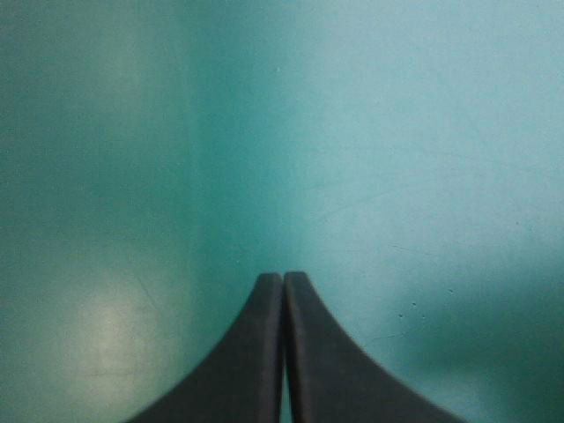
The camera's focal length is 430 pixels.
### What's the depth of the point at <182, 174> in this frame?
13.8 inches from the camera.

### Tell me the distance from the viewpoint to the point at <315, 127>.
Roughly 14.0 inches from the viewpoint.

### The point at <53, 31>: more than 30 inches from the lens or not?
No

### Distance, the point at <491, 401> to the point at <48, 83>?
Best guess: 16.6 inches.

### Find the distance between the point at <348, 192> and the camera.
Roughly 13.6 inches.

